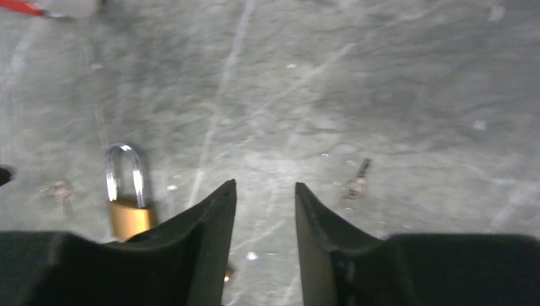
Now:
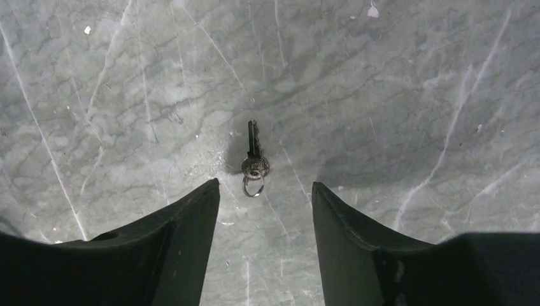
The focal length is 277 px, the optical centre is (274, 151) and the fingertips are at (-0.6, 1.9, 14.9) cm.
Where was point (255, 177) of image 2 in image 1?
[351, 197]
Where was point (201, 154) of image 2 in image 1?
[320, 167]
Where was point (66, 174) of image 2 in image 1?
[213, 143]
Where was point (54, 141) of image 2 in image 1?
[221, 119]
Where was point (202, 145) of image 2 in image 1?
[324, 162]
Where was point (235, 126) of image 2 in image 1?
[354, 158]
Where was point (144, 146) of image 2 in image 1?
[283, 146]
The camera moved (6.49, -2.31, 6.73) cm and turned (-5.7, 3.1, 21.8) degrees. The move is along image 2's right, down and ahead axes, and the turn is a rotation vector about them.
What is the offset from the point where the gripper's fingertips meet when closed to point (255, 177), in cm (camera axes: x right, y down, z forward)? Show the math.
In image 1: (351, 197)
Lens distortion: small
Corrected for the turn = (351, 197) rotated by (5.7, -3.1, -21.8) degrees = (341, 141)
Parallax in x = 341 − 255 = 86 px
Pixels from centre = 341 − 274 = 67 px
Depth = (focal length × move right − pixels from centre × move ahead) ÷ parallax = (277 × 6.49 − 67 × 6.73) ÷ 86 = (1797.73 − 450.91) ÷ 86 = 1346.82 ÷ 86 = 15.7 cm
Right of the camera = (x − centre x) × depth ÷ focal length = (255 − 274) × 15.7 ÷ 277 = -1.1 cm
Down from the camera = (y − centre y) × depth ÷ focal length = (177 − 151) × 15.7 ÷ 277 = 1.5 cm
Offset = (right, down, depth) − fingertips = (-1.1, 1.5, 15.7) − (-0.6, 1.9, 14.9) = (-0.5, -0.4, 0.8) cm
Between the fingers? maybe
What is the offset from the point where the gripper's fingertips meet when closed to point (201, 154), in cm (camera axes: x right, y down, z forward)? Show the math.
In image 1: (320, 167)
Lens distortion: small
Corrected for the turn = (320, 167) rotated by (5.7, -3.1, -21.8) degrees = (303, 125)
Parallax in x = 303 − 201 = 102 px
Pixels from centre = 303 − 274 = 29 px
Depth = (focal length × move right − pixels from centre × move ahead) ÷ parallax = (277 × 6.49 − 29 × 6.73) ÷ 102 = (1797.73 − 195.17) ÷ 102 = 1602.56 ÷ 102 = 15.7 cm
Right of the camera = (x − centre x) × depth ÷ focal length = (201 − 274) × 15.7 ÷ 277 = -4.1 cm
Down from the camera = (y − centre y) × depth ÷ focal length = (154 − 151) × 15.7 ÷ 277 = 0.2 cm
Offset = (right, down, depth) − fingertips = (-4.1, 0.2, 15.7) − (-0.6, 1.9, 14.9) = (-3.5, -1.7, 0.8) cm
Between the fingers? no
